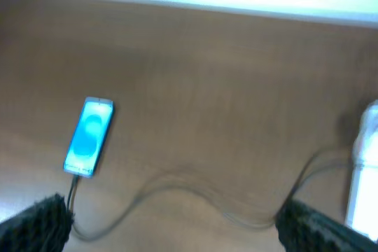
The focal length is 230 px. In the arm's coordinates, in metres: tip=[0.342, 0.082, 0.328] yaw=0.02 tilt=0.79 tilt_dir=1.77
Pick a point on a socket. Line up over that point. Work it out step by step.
Socket: pixel (374, 168)
Where the gripper would land: (209, 207)
Error right in the image ≈ 0.260 m
Error up in the image ≈ 0.060 m
Image right, in the arm's axes = (cos(yaw), sin(yaw)) = (cos(0.02), sin(0.02)) = (1.000, 0.020)
Image up, in the arm's axes = (-sin(yaw), cos(yaw)) = (-0.020, 1.000)
Move = error right × image right + error up × image up = 0.260 × (1.000, 0.020) + 0.060 × (-0.020, 1.000) = (0.259, 0.065) m
Target = tip + move = (0.342, 0.082) + (0.259, 0.065) = (0.601, 0.147) m
Length of the move = √(0.259² + 0.065²) = 0.267 m
Lined up before moving (within 0.02 m)? 0.267 ≥ 0.02, so no
